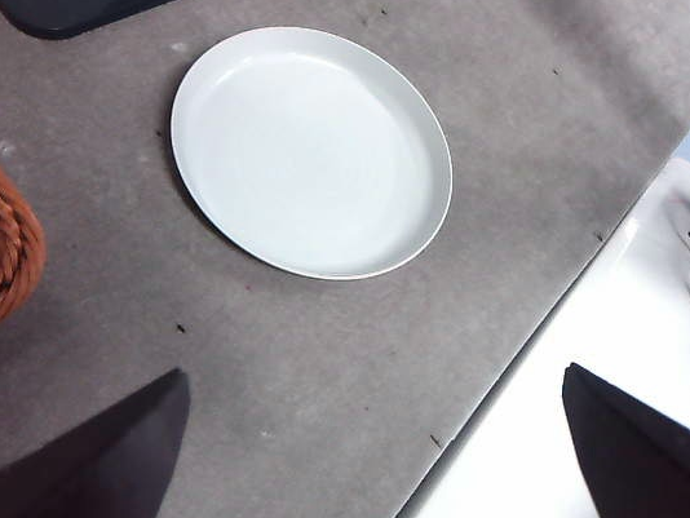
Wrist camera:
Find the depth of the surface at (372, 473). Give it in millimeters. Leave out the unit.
329
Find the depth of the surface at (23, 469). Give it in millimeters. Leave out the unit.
87
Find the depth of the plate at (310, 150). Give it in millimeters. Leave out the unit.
392
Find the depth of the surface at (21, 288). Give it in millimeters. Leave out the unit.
252
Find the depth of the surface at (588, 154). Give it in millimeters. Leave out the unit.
489
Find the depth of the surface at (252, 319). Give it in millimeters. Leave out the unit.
339
